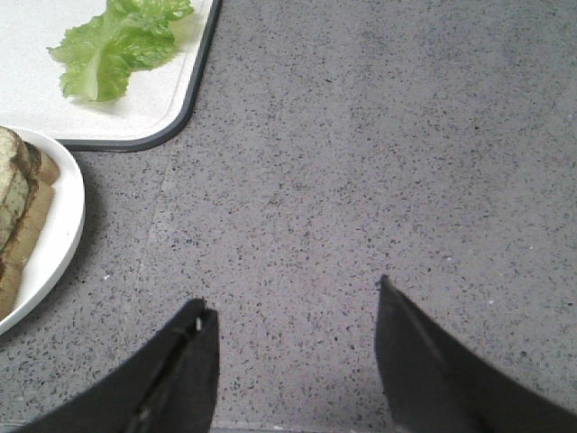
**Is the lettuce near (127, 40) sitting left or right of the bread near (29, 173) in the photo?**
right

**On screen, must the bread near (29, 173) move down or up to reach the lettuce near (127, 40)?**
up

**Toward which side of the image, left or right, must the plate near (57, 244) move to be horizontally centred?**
right

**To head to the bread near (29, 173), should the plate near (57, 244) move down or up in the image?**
up

